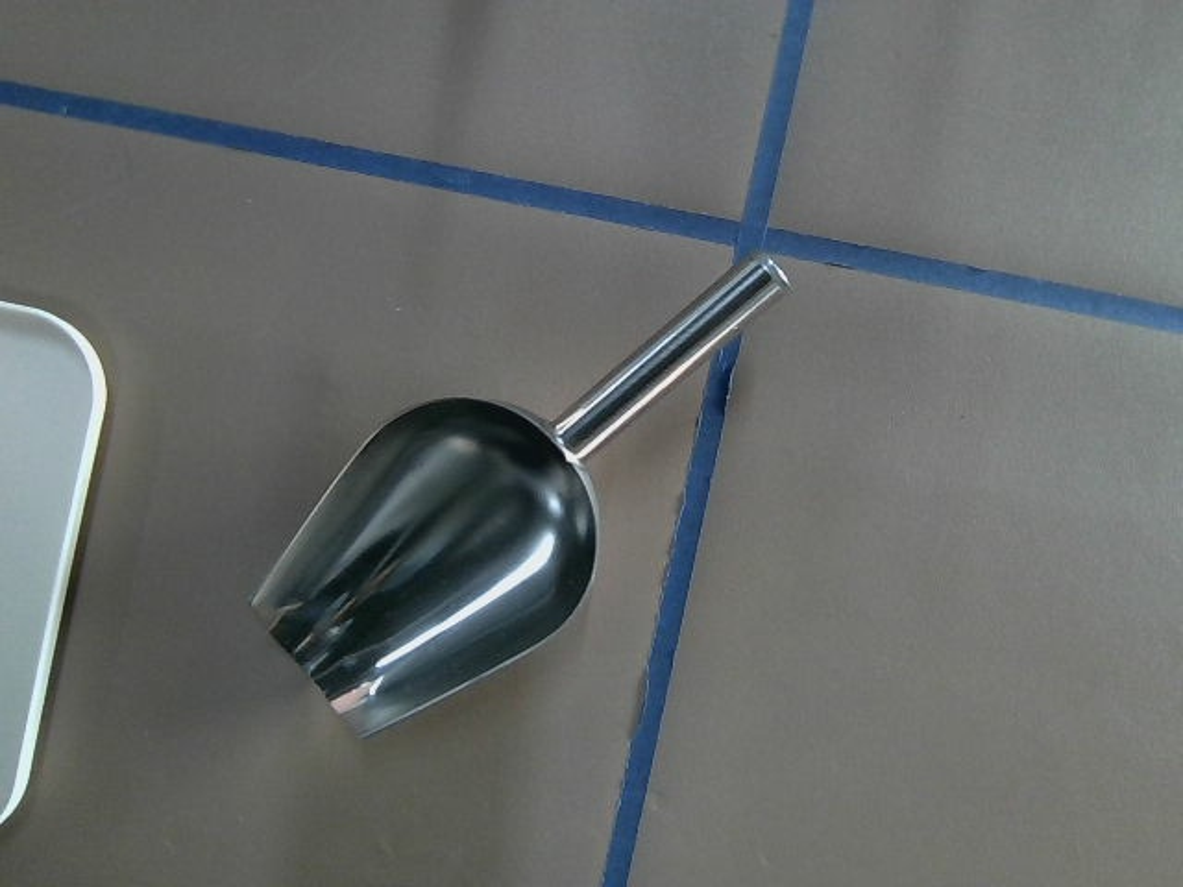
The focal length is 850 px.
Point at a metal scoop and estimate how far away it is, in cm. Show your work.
Location: (446, 553)
Endpoints: (315, 681), (711, 285)
Size in pixels = √((711 − 315)² + (681 − 285)²) = 560 px
Physical size ≈ 21.7 cm
Distance = focal length × physical size / size in pixels = 850 × 21.7 / 560 = 32.9 cm
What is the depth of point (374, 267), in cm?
34.9
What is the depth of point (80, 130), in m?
0.354
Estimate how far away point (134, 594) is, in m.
0.354
